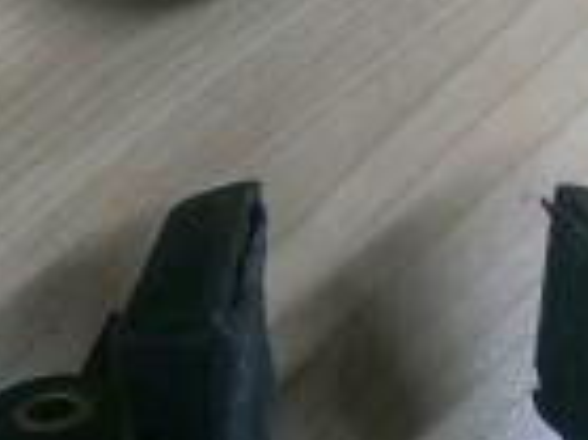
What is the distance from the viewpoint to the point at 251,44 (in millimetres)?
137

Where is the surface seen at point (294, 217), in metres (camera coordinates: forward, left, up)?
(0.131, 0.000, 0.000)

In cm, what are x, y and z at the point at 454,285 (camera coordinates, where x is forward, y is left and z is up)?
(12.9, -2.3, -0.9)

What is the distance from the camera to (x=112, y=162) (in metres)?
0.13

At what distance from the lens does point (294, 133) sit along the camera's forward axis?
5.27 inches

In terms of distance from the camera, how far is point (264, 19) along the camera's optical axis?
138mm

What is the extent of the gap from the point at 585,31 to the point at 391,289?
49mm

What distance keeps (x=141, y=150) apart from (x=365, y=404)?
0.05m

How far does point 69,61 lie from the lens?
0.14m

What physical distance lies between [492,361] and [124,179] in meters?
0.06

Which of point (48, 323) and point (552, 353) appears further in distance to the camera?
point (48, 323)

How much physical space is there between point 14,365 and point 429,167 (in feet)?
0.21

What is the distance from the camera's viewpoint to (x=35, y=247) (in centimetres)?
13.0

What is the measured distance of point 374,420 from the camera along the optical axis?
0.12 meters

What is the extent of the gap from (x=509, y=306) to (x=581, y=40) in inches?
1.66

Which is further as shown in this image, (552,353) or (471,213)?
(471,213)

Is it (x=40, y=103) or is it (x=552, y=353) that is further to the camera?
(x=40, y=103)

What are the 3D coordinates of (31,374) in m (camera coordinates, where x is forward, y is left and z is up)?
(0.127, 0.036, -0.021)

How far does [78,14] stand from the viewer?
0.451 feet

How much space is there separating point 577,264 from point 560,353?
11mm

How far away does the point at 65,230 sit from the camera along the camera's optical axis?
0.13 meters
